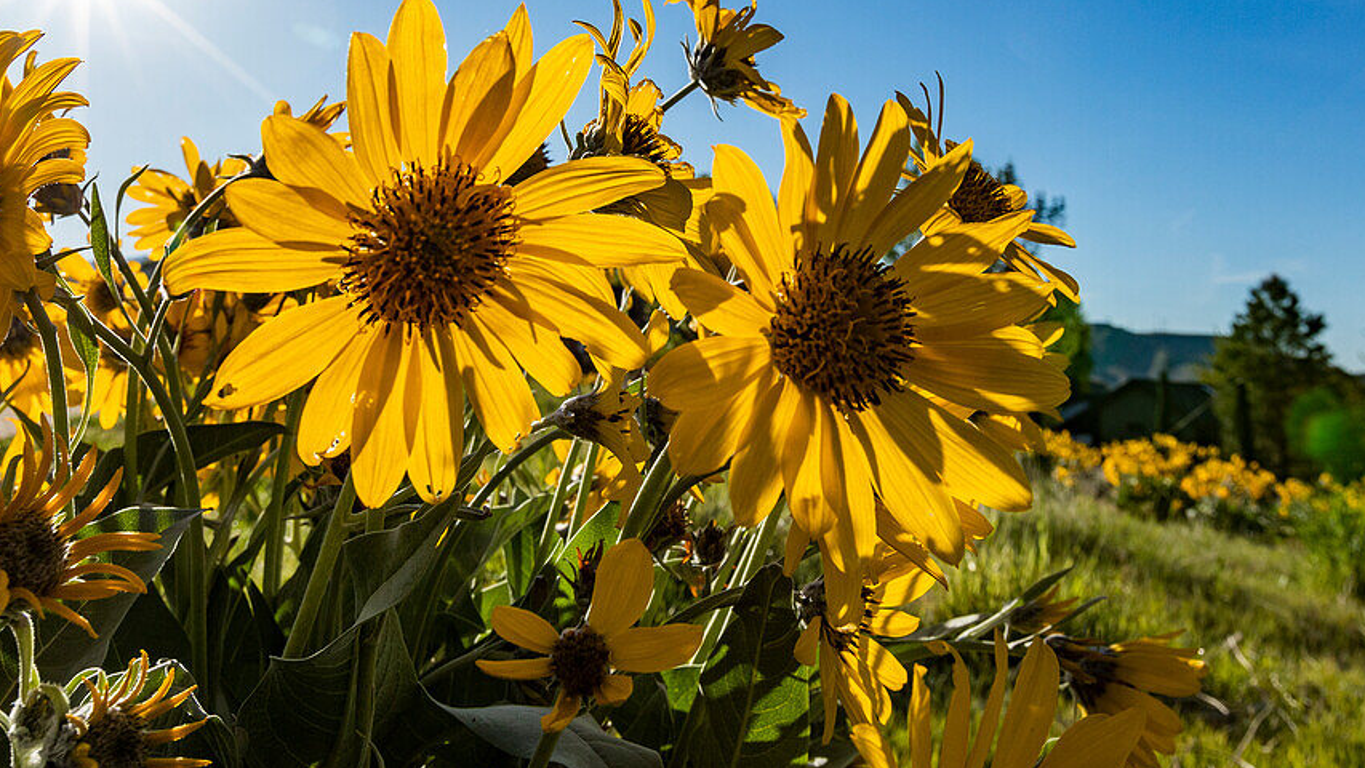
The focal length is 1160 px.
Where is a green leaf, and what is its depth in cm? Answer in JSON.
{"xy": [754, 722], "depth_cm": 24.9}
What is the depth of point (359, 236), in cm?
21.7
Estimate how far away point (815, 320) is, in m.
0.221
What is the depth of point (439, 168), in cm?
22.1
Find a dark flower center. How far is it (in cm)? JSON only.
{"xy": [428, 247], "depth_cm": 21.4}
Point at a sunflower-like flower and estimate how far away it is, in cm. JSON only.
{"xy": [426, 253], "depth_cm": 21.5}
